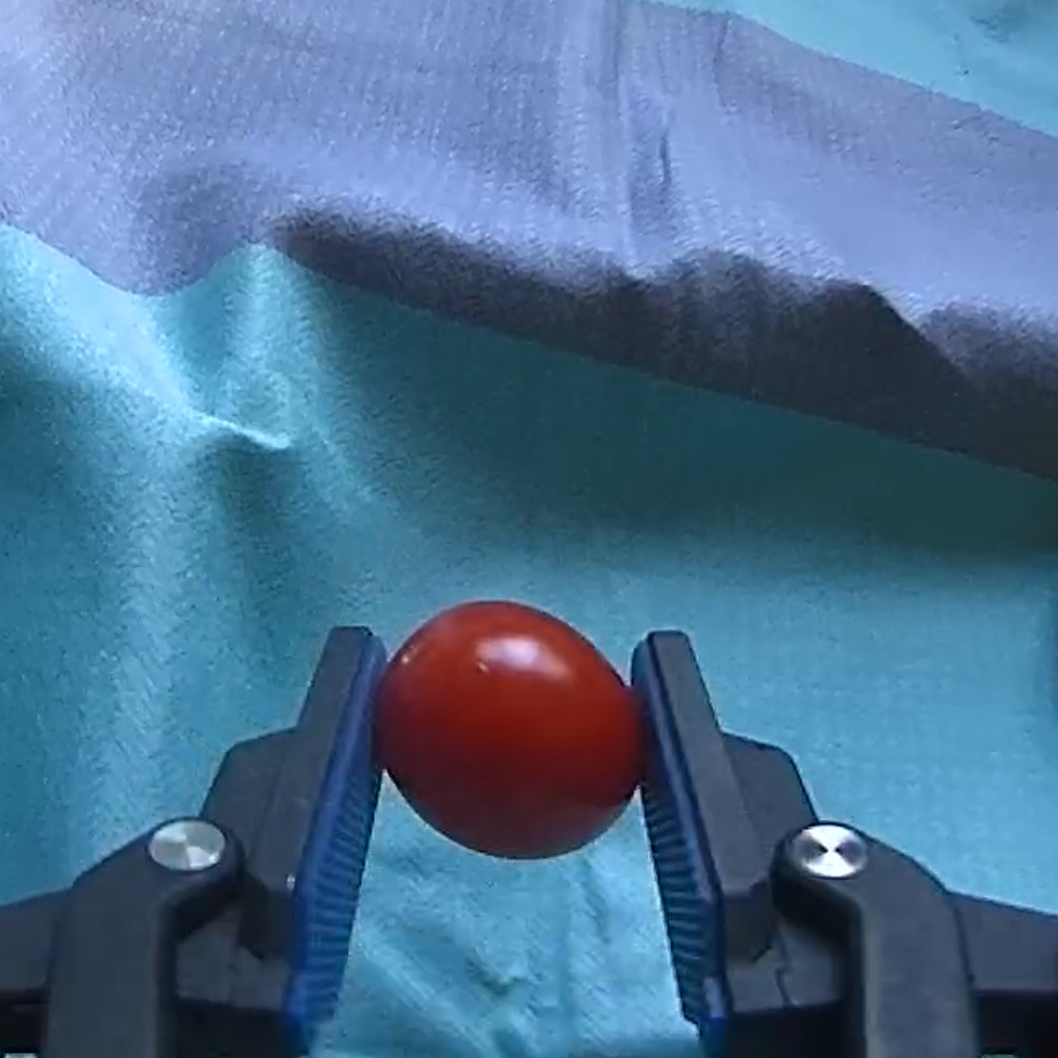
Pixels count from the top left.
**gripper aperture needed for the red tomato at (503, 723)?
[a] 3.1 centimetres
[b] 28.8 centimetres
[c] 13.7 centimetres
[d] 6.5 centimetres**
[a]

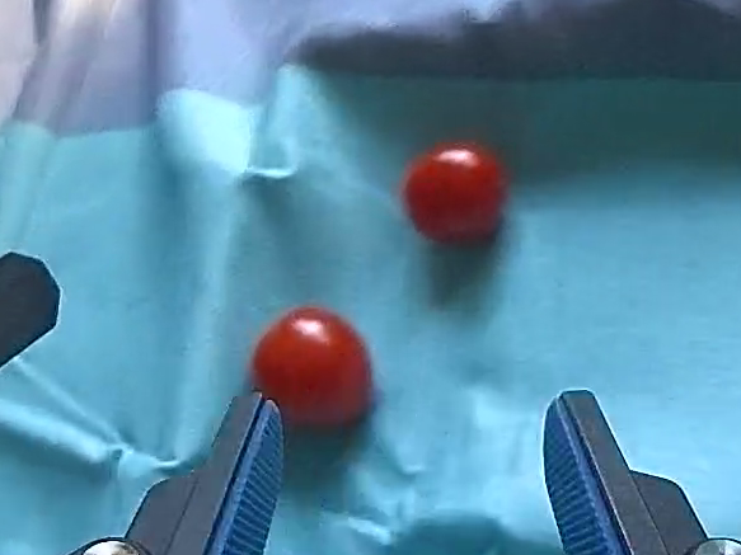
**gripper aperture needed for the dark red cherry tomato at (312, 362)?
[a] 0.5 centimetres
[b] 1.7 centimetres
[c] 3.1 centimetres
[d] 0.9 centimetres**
[c]

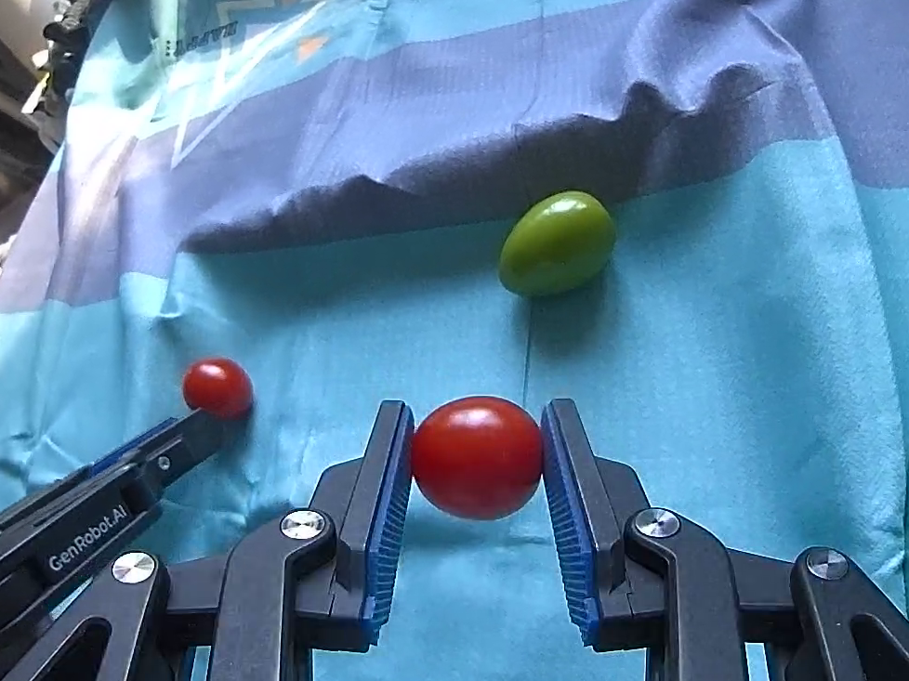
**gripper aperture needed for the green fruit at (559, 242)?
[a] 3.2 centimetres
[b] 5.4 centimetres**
[a]

